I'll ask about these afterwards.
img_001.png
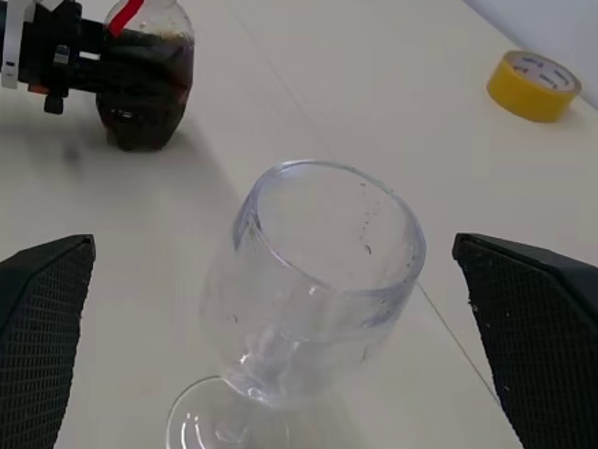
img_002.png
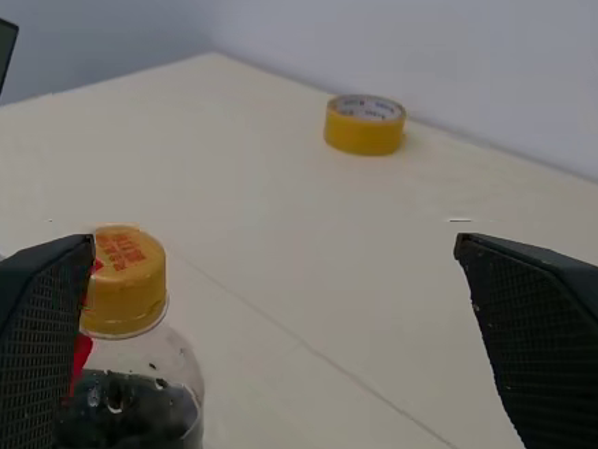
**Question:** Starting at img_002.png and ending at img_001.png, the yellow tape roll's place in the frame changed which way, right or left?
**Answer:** Right.

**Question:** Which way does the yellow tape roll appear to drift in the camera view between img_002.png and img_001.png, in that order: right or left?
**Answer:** Right.

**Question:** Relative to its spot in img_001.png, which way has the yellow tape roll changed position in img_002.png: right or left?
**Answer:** Left.

